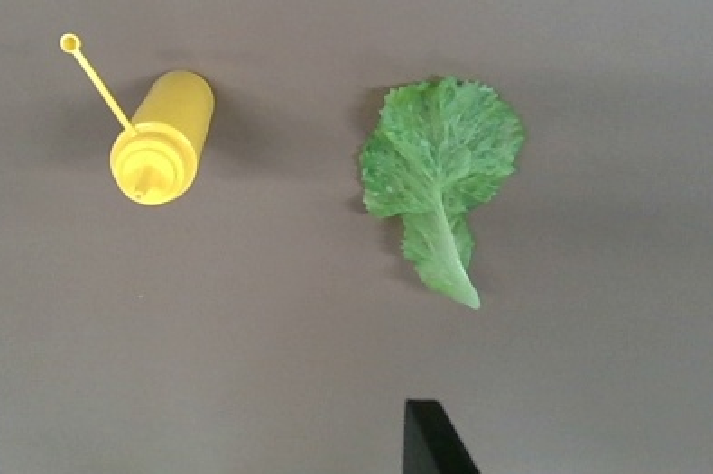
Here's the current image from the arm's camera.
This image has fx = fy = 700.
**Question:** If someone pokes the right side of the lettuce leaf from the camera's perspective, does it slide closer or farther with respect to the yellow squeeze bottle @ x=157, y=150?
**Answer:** closer

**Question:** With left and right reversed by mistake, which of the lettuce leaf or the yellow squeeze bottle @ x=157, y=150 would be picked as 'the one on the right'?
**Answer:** the yellow squeeze bottle

